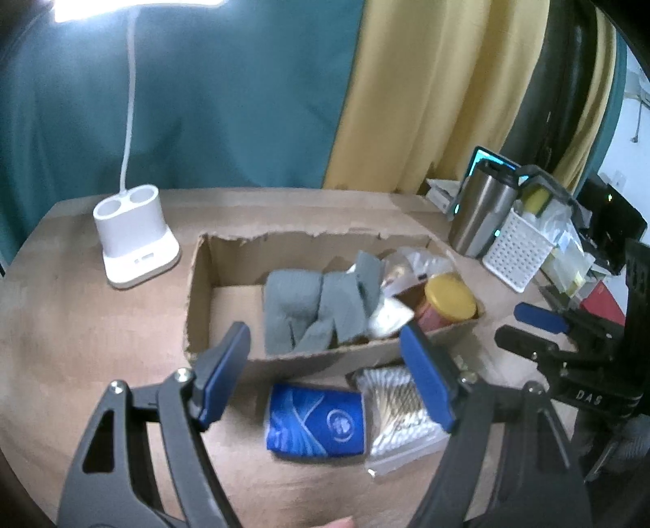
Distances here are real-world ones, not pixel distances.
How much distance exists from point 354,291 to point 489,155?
0.46 m

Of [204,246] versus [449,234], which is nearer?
[204,246]

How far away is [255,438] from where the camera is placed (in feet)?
0.48

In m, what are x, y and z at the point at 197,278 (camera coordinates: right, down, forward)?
(-0.101, 0.013, 0.182)

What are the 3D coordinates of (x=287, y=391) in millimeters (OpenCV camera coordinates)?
(-27, 97, 167)

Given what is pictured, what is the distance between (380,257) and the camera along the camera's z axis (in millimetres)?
273

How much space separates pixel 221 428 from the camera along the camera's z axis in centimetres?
14.7

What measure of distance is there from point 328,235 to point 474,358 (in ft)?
0.71

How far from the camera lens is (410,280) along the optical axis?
21.8 cm

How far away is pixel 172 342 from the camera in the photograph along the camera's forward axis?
189mm

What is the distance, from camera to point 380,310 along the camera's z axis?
0.730 feet

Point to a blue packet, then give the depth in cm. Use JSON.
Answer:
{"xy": [317, 423], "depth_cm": 15.2}

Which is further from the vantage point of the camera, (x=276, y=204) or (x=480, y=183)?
(x=276, y=204)

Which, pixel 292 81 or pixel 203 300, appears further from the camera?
pixel 292 81

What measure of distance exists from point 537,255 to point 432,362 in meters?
0.36

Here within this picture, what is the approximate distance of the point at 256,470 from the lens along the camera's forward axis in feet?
0.42

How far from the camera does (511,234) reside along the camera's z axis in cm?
31.2

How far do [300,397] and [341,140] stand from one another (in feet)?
1.29
